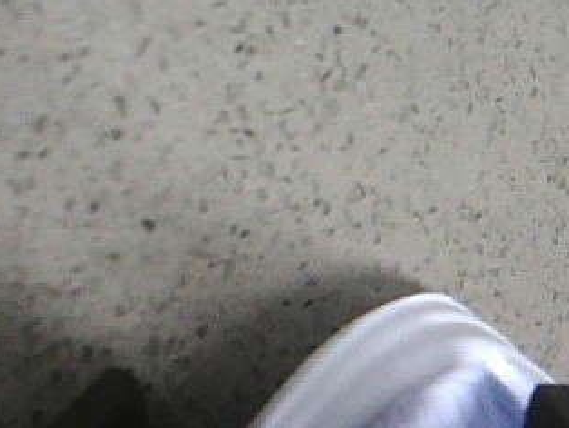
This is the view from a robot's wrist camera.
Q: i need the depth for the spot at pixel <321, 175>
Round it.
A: 16 centimetres.
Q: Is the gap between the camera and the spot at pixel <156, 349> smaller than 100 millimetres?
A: No.
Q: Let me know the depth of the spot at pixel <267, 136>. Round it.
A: 15 centimetres.
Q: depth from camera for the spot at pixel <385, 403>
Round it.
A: 13 centimetres.
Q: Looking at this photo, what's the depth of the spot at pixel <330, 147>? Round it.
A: 16 centimetres.
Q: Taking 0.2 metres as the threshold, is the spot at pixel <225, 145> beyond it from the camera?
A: No.
